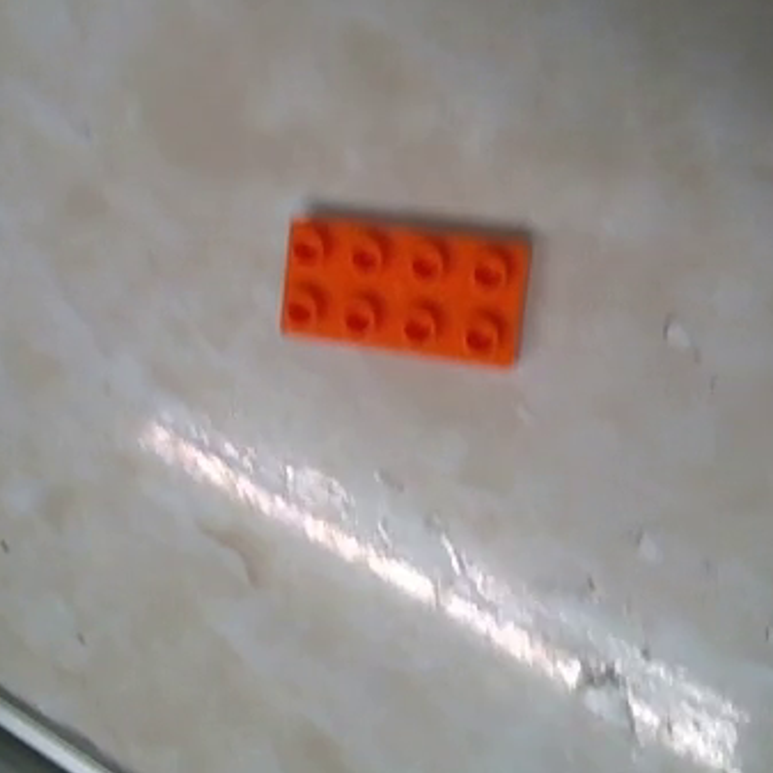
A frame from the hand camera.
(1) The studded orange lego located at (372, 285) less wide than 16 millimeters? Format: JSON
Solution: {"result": false}
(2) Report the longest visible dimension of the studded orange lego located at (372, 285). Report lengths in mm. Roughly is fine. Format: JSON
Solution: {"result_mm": 64}
